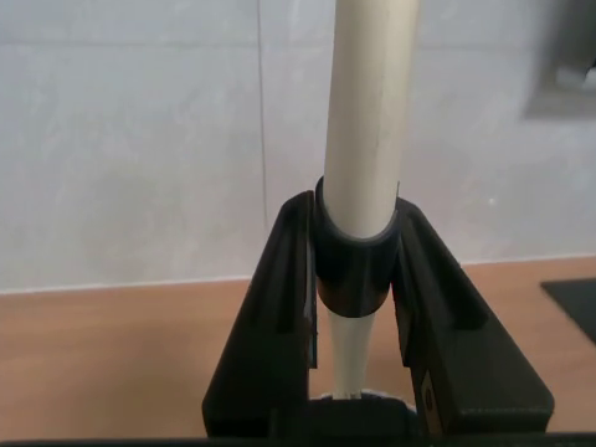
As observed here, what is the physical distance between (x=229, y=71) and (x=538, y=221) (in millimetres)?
650

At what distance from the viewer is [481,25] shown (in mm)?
564

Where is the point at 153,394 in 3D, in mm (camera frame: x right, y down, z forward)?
(-183, 217, 513)

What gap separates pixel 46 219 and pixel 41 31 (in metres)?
0.270

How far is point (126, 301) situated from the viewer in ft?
2.141

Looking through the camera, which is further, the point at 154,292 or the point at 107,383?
the point at 154,292

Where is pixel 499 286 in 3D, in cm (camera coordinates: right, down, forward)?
(38.6, 12.0, 73.9)

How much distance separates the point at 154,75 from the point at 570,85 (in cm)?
61.1

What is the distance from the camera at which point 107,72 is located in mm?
535

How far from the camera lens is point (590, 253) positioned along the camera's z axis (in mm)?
844

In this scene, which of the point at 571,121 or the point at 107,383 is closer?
the point at 107,383

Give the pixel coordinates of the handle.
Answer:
[368,101]

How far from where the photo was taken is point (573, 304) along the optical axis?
0.701 meters

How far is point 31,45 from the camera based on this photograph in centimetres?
50.9

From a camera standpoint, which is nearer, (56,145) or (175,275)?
(56,145)

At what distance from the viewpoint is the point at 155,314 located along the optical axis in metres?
0.630

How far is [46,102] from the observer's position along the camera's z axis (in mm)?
544

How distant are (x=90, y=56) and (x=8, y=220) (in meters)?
0.289
